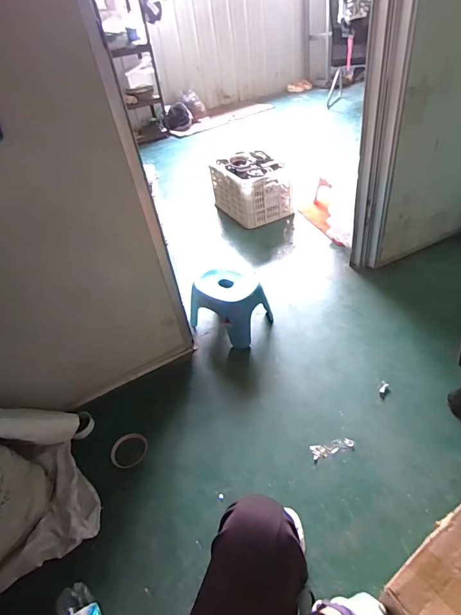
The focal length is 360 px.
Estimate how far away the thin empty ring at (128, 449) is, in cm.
109.4
